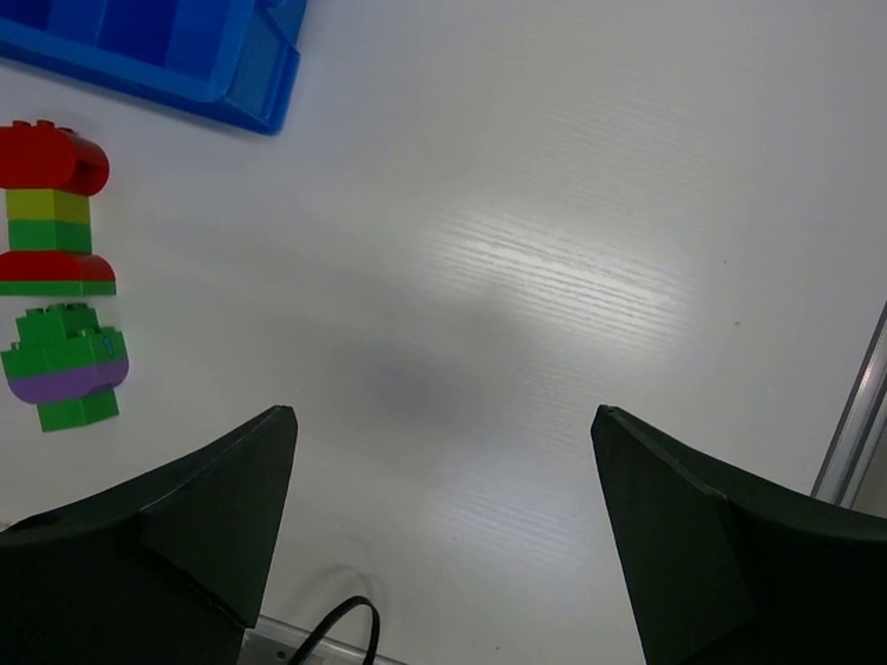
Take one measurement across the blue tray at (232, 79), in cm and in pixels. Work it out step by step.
Real span ≈ 16.5 cm
Edge pixels: (42, 67), (297, 67)
Span in pixels = 297 − 42 = 255 px
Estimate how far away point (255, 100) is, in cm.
31.9
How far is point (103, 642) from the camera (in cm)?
6.7
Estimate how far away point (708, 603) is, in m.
0.09
